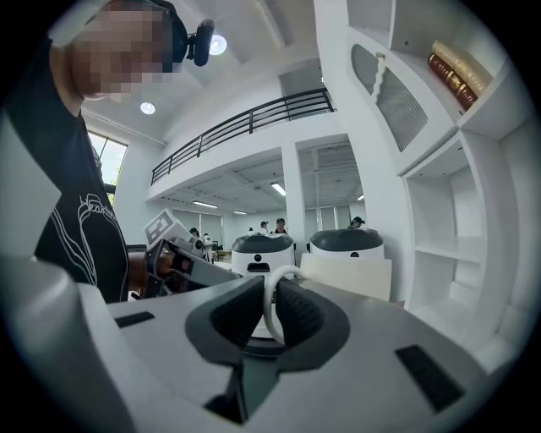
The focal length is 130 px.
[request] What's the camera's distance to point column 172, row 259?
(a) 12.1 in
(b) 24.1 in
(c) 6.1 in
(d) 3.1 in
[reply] c
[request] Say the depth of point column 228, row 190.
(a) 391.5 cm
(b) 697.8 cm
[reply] a
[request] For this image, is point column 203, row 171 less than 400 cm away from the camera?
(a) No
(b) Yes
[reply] b
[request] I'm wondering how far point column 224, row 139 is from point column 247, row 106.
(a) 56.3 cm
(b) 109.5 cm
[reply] b
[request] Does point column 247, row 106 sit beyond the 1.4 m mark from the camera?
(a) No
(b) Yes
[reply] b
